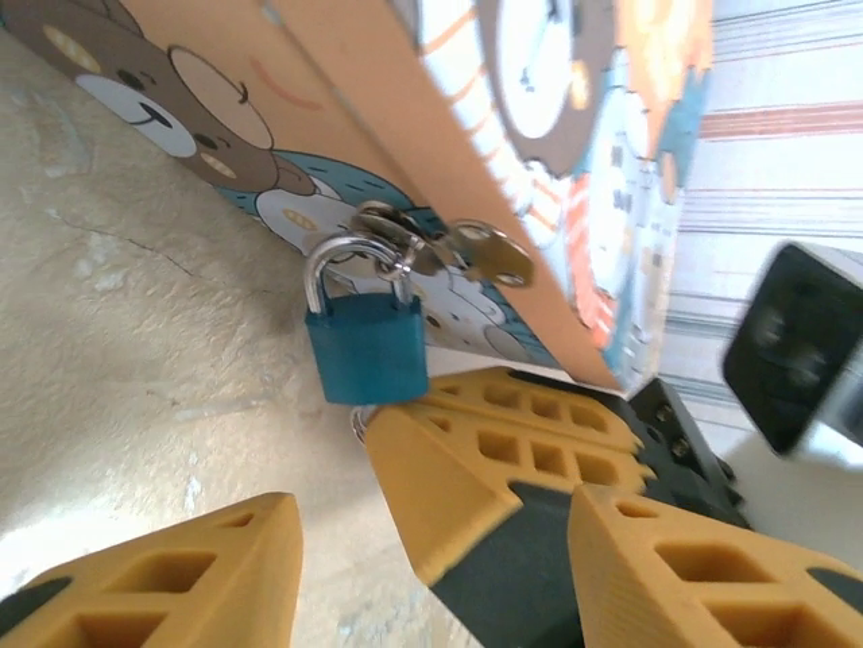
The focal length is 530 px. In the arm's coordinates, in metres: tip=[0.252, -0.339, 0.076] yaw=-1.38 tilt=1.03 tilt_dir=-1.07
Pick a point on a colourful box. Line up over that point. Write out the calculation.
Colourful box: pixel (405, 150)
Spot straight below the gripper: (223, 438)
Error right in the picture: about -0.011 m, ignoring height (the point only appears right of the landing spot because of the viewpoint)
Error up in the picture: about 0.061 m
Picture right, in the arm's axes = (cos(yaw), sin(yaw)) = (cos(-1.38), sin(-1.38)) = (0.190, -0.982)
Picture up, in the arm's axes = (-sin(yaw), cos(yaw)) = (0.982, 0.190)
Move = error right * picture right + error up * picture up = -0.011 * (0.190, -0.982) + 0.061 * (0.982, 0.190) = (0.058, 0.022) m
Goal = tip + move = (0.252, -0.339) + (0.058, 0.022) = (0.310, -0.317) m
Length of the move = sqrt(0.058^2 + 0.022^2) = 0.062 m
Lined up before the move (within 0.02 m)? 0.062 >= 0.02, so no
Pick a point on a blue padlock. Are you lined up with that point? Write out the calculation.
Blue padlock: pixel (368, 351)
Spot straight below the gripper: (223, 438)
Error right in the picture: about 0.013 m
Error up in the picture: about 0.024 m
Picture right, in the arm's axes = (cos(yaw), sin(yaw)) = (cos(-1.38), sin(-1.38)) = (0.190, -0.982)
Picture up, in the arm's axes = (-sin(yaw), cos(yaw)) = (0.982, 0.190)
Move = error right * picture right + error up * picture up = 0.013 * (0.190, -0.982) + 0.024 * (0.982, 0.190) = (0.026, -0.008) m
Goal = tip + move = (0.252, -0.339) + (0.026, -0.008) = (0.278, -0.347) m
Length of the move = sqrt(0.026^2 + (-0.008)^2) = 0.027 m
Lined up (within 0.02 m)? 0.027 >= 0.02, so no
